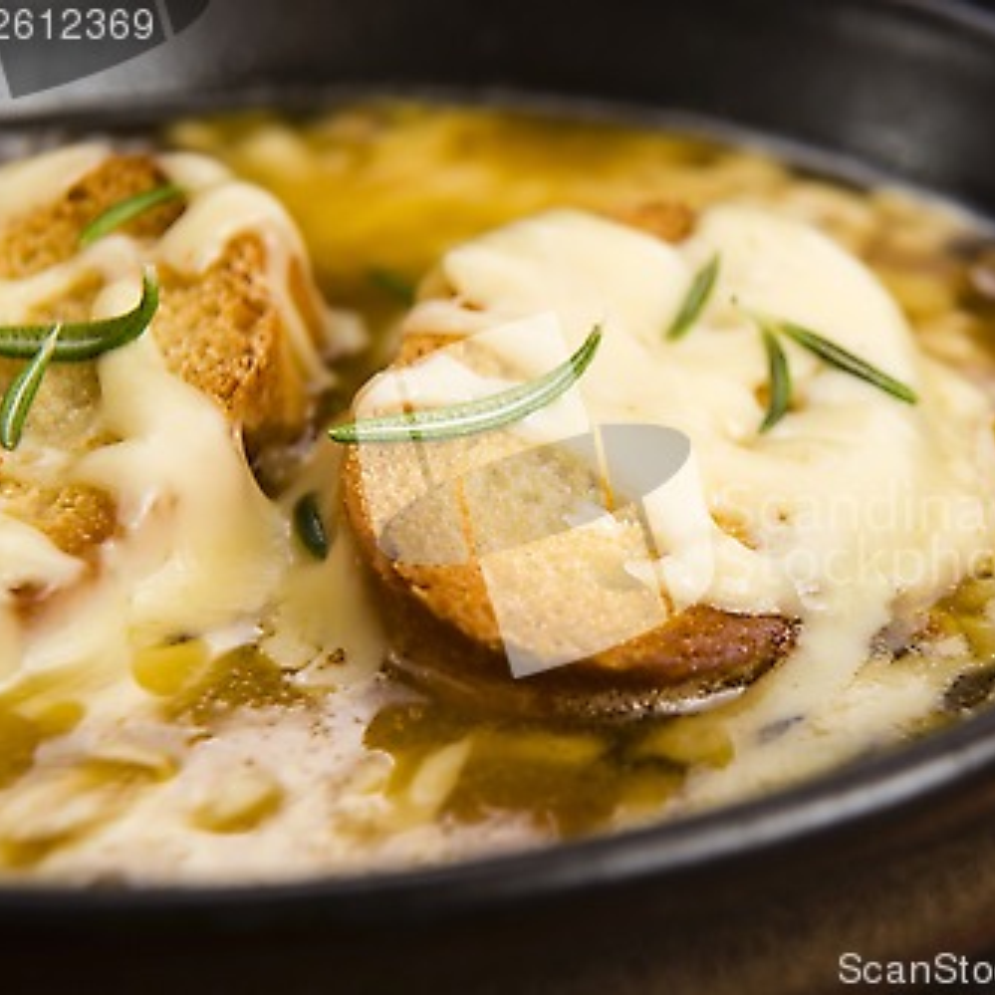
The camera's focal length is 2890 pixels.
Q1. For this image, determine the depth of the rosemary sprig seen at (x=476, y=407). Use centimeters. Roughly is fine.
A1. The depth is 28 centimeters.

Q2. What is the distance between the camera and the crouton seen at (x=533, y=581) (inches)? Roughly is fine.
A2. Looks like 11 inches.

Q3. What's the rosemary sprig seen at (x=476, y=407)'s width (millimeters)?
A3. Approximately 3 millimeters.

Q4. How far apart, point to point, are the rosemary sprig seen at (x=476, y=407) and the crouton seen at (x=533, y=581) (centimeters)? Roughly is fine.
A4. Close to 2 centimeters.

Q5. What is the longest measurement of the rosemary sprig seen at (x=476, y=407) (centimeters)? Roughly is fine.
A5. Around 3 centimeters, longest side.

